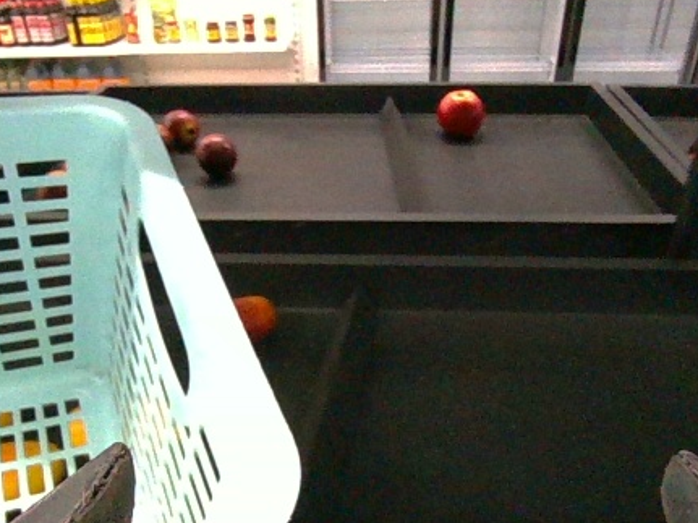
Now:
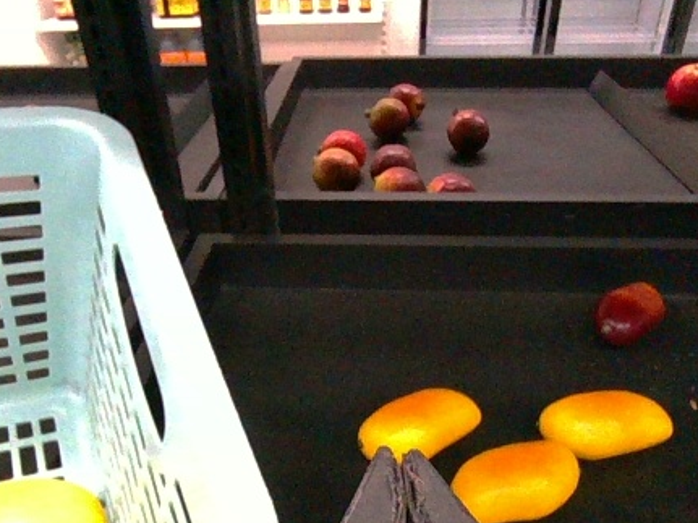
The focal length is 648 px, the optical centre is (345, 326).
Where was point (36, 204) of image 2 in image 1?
[63, 188]
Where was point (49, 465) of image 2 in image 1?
[74, 443]
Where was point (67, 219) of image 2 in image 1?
[91, 203]
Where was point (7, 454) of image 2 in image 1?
[34, 432]
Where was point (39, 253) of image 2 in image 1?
[65, 236]
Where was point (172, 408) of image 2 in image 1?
[196, 362]
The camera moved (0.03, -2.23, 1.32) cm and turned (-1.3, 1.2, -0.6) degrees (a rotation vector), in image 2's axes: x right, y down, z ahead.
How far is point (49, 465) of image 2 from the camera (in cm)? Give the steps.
Match in image 1: (74, 443)
Lens distortion: small
Corrected for the turn = (74, 443) rotated by (1.3, -1.2, 0.6) degrees = (58, 426)
Shift in y = 426 − 465 = -39 px
Pixels from centre = 426 − 326 = 100 px
Depth = (focal length × move down − pixels from centre × move ahead) / shift = (648 × (-2.23) − 100 × 1.32) / (-39) = (-1445.04 − 132) / (-39) = -1577.04 / (-39) = 40.4 cm
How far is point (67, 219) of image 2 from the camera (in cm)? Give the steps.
Match in image 1: (91, 203)
Lens distortion: small
Corrected for the turn = (91, 203) rotated by (1.3, -1.2, 0.6) degrees = (75, 184)
Shift in y = 184 − 219 = -35 px
Pixels from centre = 184 − 326 = -142 px
Depth = (focal length × move down − pixels from centre × move ahead) / shift = (648 × (-2.23) − (-142) × 1.32) / (-35) = (-1445.04 − (-187.44)) / (-35) = -1257.6 / (-35) = 35.9 cm
